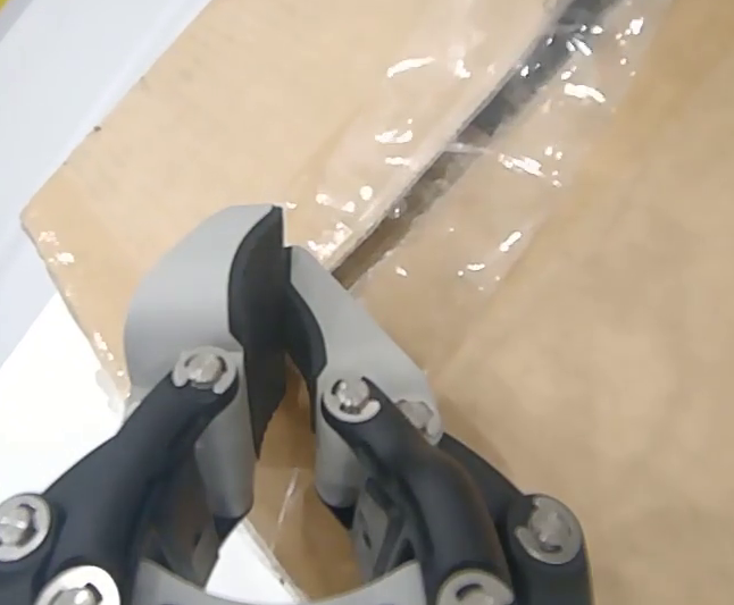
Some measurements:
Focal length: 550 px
Input: Can you tell me whether the spot at pixel (351, 24) or the spot at pixel (269, 346) is closer to the camera? Reply in plain English.
Output: Between the spot at pixel (269, 346) and the spot at pixel (351, 24), the nearer to the camera turns out to be the spot at pixel (269, 346).
Input: From the camera's point of view, is the spot at pixel (18, 61) or the spot at pixel (188, 324) farther away? Reply in plain English.
Output: As for the spot at pixel (188, 324) and the spot at pixel (18, 61), the farther away is the spot at pixel (18, 61).
Input: Which object lies further away from the lens, the spot at pixel (419, 61) or the spot at pixel (720, 377)? Reply in plain English.
Output: Looking at the spot at pixel (419, 61) and the spot at pixel (720, 377), the one further back is the spot at pixel (419, 61).
